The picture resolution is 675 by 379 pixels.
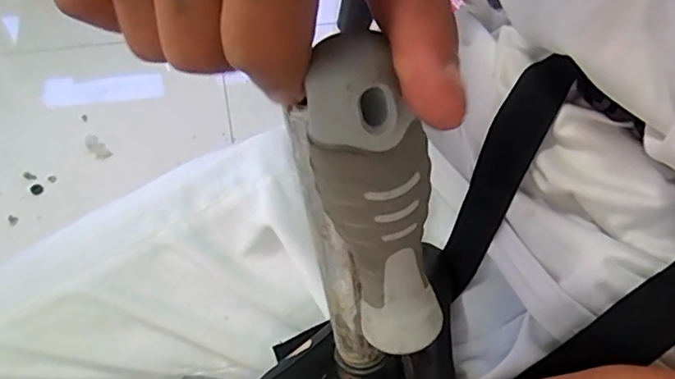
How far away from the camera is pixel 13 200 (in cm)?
101.7

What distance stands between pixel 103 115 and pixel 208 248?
0.878 metres

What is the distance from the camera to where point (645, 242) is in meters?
0.283

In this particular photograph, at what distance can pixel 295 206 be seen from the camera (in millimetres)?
371

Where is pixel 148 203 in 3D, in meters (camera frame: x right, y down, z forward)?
(-0.138, 0.010, 0.401)

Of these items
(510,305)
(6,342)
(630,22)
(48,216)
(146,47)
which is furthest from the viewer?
(48,216)

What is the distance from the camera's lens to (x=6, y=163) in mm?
1075

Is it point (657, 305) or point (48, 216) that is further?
point (48, 216)

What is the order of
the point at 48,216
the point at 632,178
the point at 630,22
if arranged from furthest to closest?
1. the point at 48,216
2. the point at 632,178
3. the point at 630,22

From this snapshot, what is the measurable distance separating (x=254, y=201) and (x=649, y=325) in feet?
0.774

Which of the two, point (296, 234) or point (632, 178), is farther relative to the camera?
point (296, 234)

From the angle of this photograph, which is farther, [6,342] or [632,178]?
[6,342]

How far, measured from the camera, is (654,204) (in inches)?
10.80

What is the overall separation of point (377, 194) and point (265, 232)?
219 millimetres

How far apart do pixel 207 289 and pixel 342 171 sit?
25.6 centimetres

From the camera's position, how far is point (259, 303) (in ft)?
1.224

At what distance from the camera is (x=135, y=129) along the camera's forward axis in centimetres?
111.9

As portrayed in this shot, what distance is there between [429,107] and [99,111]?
1150mm

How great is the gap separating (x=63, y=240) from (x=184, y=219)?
111 mm

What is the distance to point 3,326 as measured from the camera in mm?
384

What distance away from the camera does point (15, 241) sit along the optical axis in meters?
0.986

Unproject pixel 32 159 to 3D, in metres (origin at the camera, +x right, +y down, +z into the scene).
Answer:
(-0.612, -0.060, 1.105)

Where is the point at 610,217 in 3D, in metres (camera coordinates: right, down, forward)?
(0.143, 0.015, 0.288)
